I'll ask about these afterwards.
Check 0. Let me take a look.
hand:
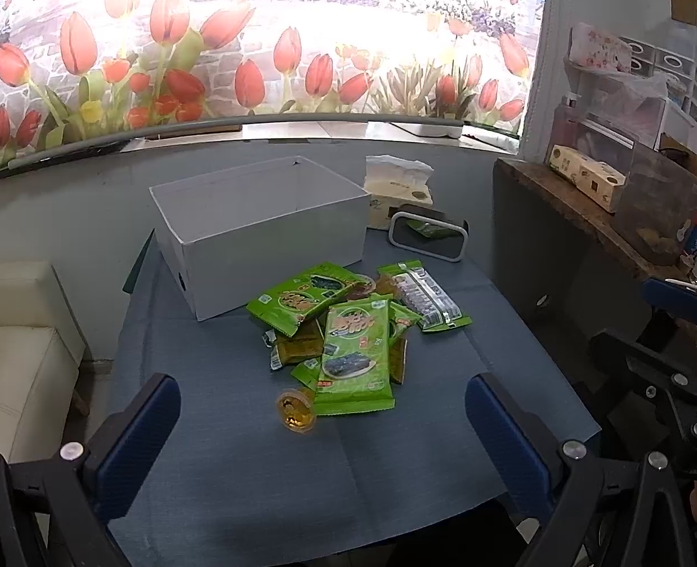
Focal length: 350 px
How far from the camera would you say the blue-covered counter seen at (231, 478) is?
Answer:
27.1 centimetres
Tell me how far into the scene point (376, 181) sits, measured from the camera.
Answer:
63.7 centimetres
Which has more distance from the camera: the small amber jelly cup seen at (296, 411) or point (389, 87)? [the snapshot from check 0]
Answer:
Point (389, 87)
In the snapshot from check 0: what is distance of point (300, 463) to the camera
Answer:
29.6 centimetres
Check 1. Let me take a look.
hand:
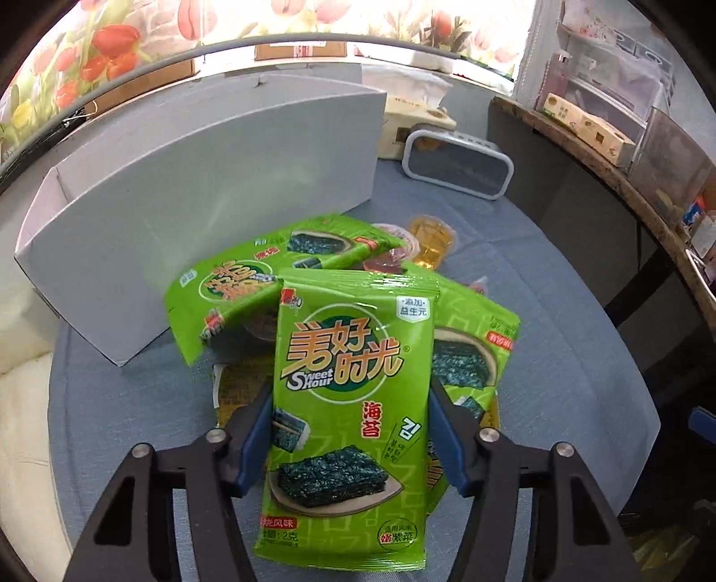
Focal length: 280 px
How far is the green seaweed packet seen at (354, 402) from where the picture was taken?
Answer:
10.2 centimetres
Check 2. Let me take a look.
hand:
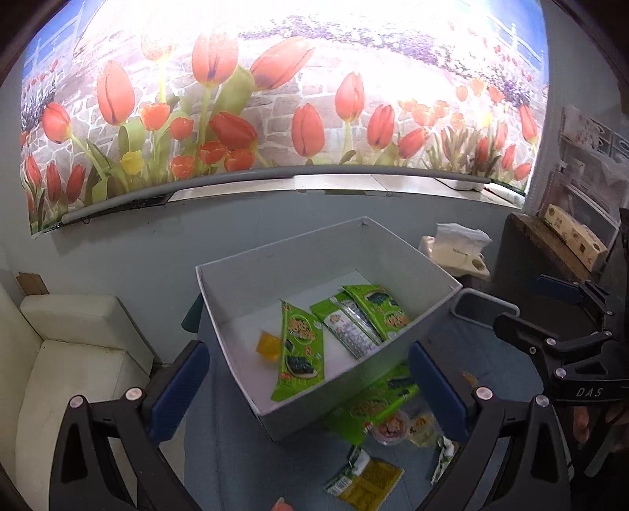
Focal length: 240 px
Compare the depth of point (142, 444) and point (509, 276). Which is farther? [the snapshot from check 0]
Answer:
Point (509, 276)
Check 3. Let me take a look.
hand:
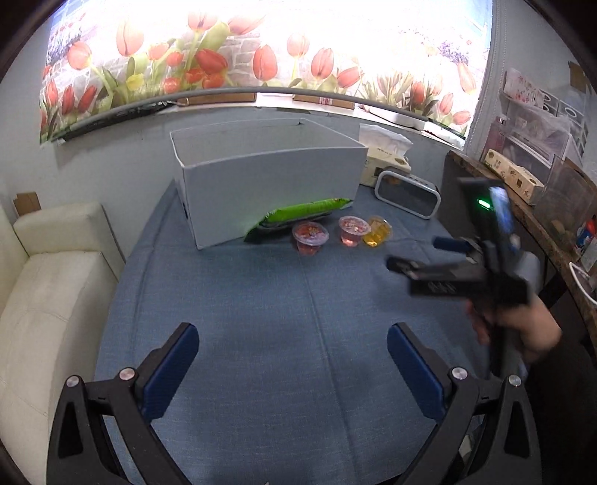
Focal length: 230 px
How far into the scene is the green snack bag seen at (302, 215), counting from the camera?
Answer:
28.1 centimetres
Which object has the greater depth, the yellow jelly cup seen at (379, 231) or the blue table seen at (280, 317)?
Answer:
The yellow jelly cup
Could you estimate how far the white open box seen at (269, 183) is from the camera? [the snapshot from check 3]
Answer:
28.1 centimetres
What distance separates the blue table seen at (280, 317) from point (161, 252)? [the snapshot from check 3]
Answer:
18.9 centimetres
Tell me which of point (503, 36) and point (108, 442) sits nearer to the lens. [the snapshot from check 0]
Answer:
Point (108, 442)
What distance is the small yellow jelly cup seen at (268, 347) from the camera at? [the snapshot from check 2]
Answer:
30.5 centimetres
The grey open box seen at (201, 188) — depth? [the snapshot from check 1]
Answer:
12.9 centimetres
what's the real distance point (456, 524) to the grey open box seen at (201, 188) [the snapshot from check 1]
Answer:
24.2 centimetres
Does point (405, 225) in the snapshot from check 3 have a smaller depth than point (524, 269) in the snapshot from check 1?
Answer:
No
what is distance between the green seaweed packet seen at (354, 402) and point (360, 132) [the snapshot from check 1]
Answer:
20.4 centimetres
